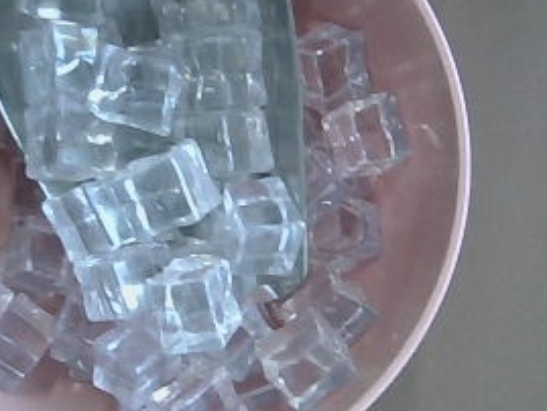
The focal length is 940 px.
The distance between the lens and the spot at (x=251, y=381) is 0.299 meters.
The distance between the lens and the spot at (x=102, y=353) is 0.298 meters.
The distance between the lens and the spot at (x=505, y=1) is 0.379 meters.
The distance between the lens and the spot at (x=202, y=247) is 0.288 meters.
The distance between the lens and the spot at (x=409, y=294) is 0.295 meters.
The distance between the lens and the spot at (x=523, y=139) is 0.376 meters.
